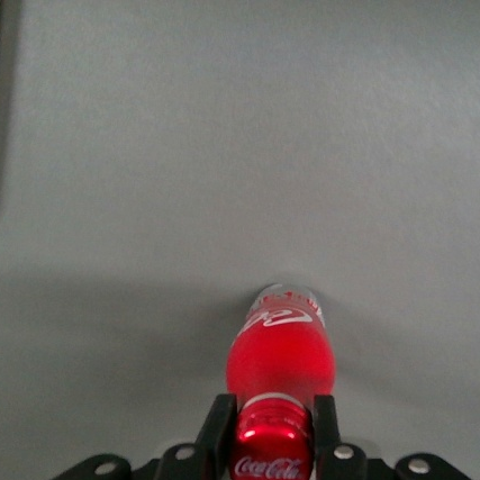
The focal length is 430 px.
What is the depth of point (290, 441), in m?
0.123
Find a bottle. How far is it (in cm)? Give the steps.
Position in the image: (280, 365)
Endpoints: (235, 393), (327, 393)
Apparent size = 327 - 235 = 92 px
Physical size ≈ 3.5 cm
Distance = focal length × physical size / apparent size = 430 × 3.5 / 92 = 16.4 cm
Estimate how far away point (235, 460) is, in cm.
12.3
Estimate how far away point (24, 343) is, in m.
0.313
